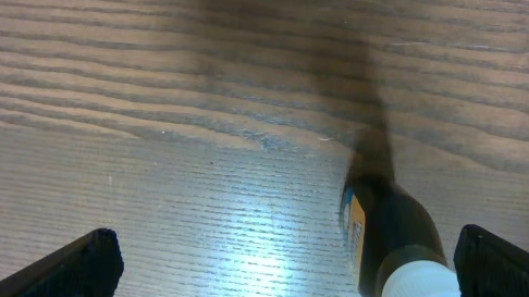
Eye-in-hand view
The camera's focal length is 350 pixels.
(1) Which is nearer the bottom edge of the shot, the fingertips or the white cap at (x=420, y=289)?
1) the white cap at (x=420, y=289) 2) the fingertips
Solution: 1) the white cap at (x=420, y=289)
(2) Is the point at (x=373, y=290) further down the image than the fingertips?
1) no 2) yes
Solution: 2) yes
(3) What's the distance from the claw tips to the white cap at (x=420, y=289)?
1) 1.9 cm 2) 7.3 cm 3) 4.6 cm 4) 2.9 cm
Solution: 3) 4.6 cm
